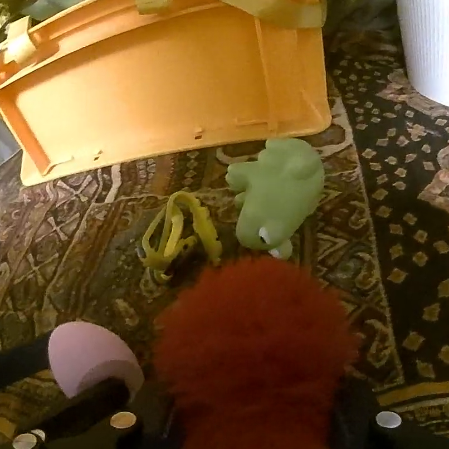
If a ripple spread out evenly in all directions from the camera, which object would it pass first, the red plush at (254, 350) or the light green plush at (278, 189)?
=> The red plush.
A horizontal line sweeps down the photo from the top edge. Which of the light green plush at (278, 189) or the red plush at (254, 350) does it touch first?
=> The light green plush.
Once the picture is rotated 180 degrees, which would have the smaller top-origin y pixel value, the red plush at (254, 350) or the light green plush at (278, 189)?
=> The red plush.
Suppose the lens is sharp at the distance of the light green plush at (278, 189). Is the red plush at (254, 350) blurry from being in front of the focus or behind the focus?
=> In front of the focus.
